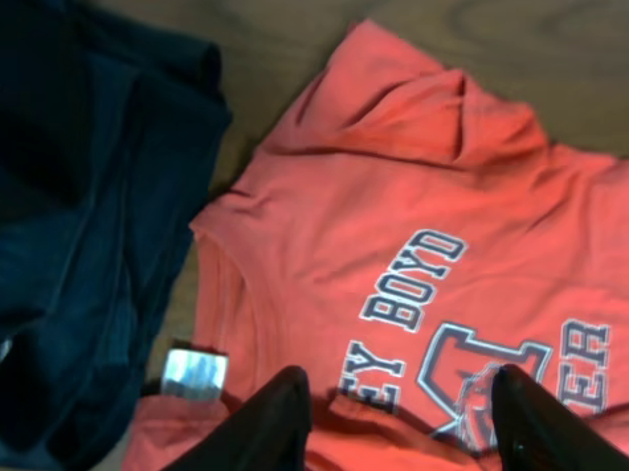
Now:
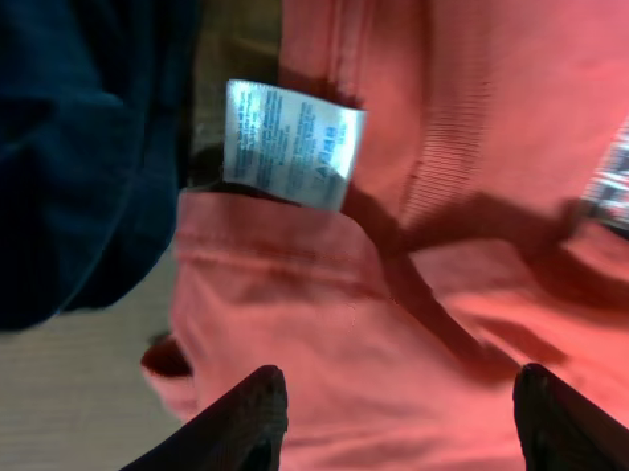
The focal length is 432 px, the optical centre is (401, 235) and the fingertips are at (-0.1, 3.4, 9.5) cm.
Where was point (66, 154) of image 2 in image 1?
[93, 389]
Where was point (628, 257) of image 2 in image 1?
[362, 410]
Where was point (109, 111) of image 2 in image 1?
[121, 368]
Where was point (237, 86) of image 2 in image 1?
[173, 352]
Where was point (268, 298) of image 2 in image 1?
[179, 440]
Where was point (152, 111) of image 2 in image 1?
[139, 366]
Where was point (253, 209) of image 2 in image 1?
[174, 406]
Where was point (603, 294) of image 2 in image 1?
[350, 429]
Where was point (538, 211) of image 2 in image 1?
[317, 395]
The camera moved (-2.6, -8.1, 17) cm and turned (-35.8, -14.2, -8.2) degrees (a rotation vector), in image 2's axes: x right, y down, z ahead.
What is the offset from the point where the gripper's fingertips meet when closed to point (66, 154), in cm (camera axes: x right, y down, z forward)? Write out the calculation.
Same point in image 1: (93, 389)
Lens distortion: small
With the camera's turn undone = (93, 389) rotated by (35.8, 14.2, 8.2) degrees = (235, 74)
Disparity in x = 235 - 66 = 169 px
Pixels from centre = 235 - 401 = -166 px
Depth = (focal length * move right - pixels from centre * move ahead) / disparity = (432 * (-2.6) - (-166) * 17) / 169 = (-1123.2 - (-2822)) / 169 = 1698.8 / 169 = 10.1 cm
Right of the camera = (x - centre x) * depth / focal length = (66 - 401) * 10.1 / 432 = -7.8 cm
Down from the camera = (y - centre y) * depth / focal length = (154 - 235) * 10.1 / 432 = -1.9 cm
Offset = (right, down, depth) - fingertips = (-7.8, -1.9, 10.1) - (-0.1, 3.4, 9.5) = (-7.7, -5.3, 0.6) cm
Would the fingertips close on that exact spot? no
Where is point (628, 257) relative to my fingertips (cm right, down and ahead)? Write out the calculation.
Same point in image 1: (362, 410)
Lens distortion: small
With the camera's turn undone = (362, 410) rotated by (35.8, 14.2, 8.2) degrees = (468, 130)
Disparity in x = 468 - 628 = -160 px
Pixels from centre = 468 - 401 = 67 px
Depth = (focal length * move right - pixels from centre * move ahead) / disparity = (432 * (-2.6) - 67 * 17) / (-160) = (-1123.2 - 1139) / (-160) = -2262.2 / (-160) = 14.1 cm
Right of the camera = (x - centre x) * depth / focal length = (628 - 401) * 14.1 / 432 = 7.4 cm
Down from the camera = (y - centre y) * depth / focal length = (257 - 235) * 14.1 / 432 = 0.7 cm
Offset = (right, down, depth) - fingertips = (7.4, 0.7, 14.1) - (-0.1, 3.4, 9.5) = (7.5, -2.7, 4.6) cm
Would the fingertips close on that exact spot? no
